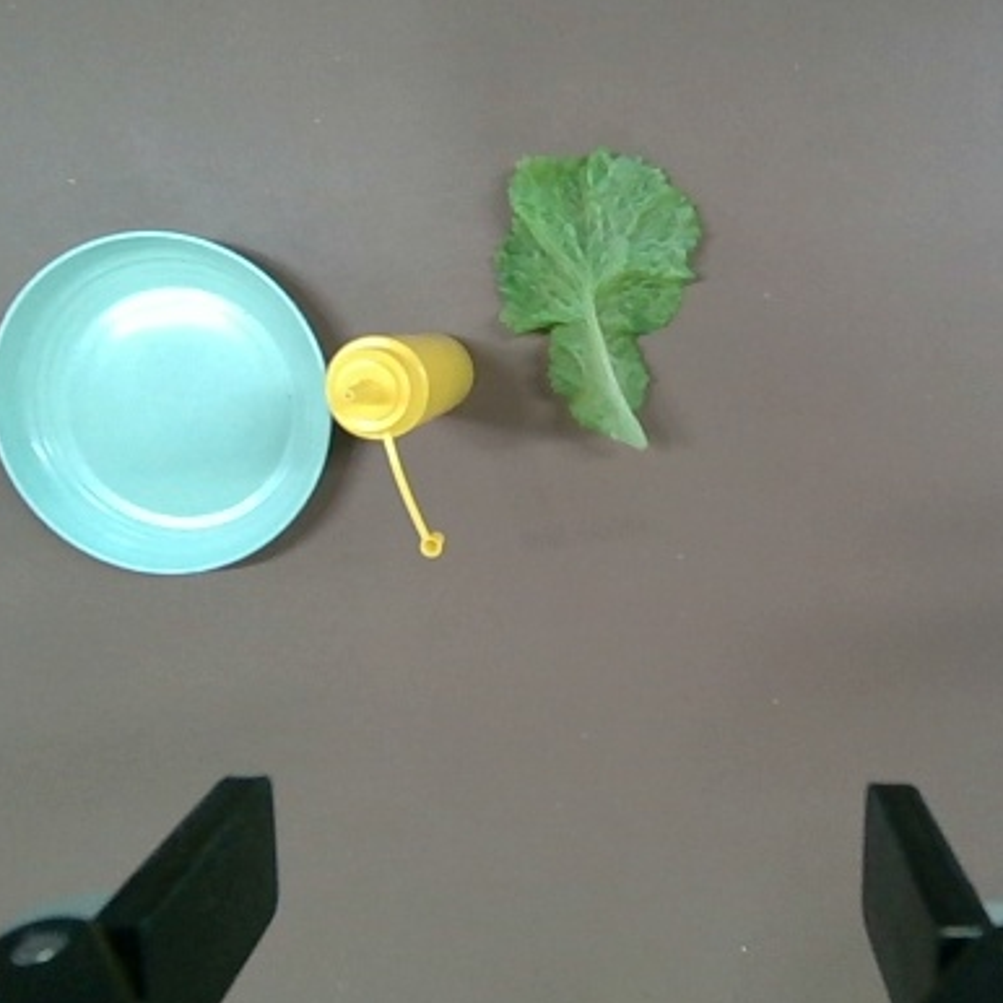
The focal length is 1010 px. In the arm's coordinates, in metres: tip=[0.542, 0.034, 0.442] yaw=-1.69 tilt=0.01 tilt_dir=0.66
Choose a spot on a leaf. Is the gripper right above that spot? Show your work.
Leaf: pixel (596, 274)
Spot straight below the gripper: (627, 461)
Error right in the image ≈ -0.015 m
Error up in the image ≈ 0.110 m
Image right, in the arm's axes = (cos(yaw), sin(yaw)) = (cos(-1.69), sin(-1.69)) = (-0.119, -0.993)
Image up, in the arm's axes = (-sin(yaw), cos(yaw)) = (0.993, -0.119)
Move = error right * image right + error up * image up = -0.015 * (-0.119, -0.993) + 0.110 * (0.993, -0.119) = (0.111, 0.002) m
Goal = tip + move = (0.542, 0.034) + (0.111, 0.002) = (0.653, 0.036) m
Length of the move = sqrt(0.111^2 + 0.002^2) = 0.111 m
Lined up (within 0.02 m)? 0.111 >= 0.02, so no
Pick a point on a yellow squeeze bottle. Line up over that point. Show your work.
Yellow squeeze bottle: pixel (388, 383)
Spot straight below the gripper: (627, 461)
Error right in the image ≈ -0.102 m
Error up in the image ≈ 0.056 m
Image right, in the arm's axes = (cos(yaw), sin(yaw)) = (cos(-1.69), sin(-1.69)) = (-0.119, -0.993)
Image up, in the arm's axes = (-sin(yaw), cos(yaw)) = (0.993, -0.119)
Move = error right * image right + error up * image up = -0.102 * (-0.119, -0.993) + 0.056 * (0.993, -0.119) = (0.068, 0.095) m
Goal = tip + move = (0.542, 0.034) + (0.068, 0.095) = (0.610, 0.129) m
Length of the move = sqrt(0.068^2 + 0.095^2) = 0.117 m
Lined up already (within 0.02 m)? 0.117 >= 0.02, so no
